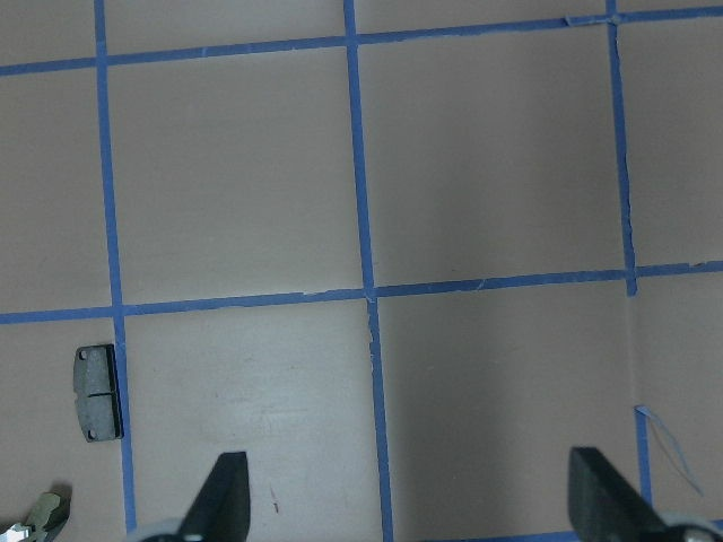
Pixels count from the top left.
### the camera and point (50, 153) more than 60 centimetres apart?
no

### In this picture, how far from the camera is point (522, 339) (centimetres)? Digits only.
48.9

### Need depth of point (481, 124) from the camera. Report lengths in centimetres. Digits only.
49.2

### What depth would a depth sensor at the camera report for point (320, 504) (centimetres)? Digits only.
49.0

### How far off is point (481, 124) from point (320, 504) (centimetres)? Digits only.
38.7

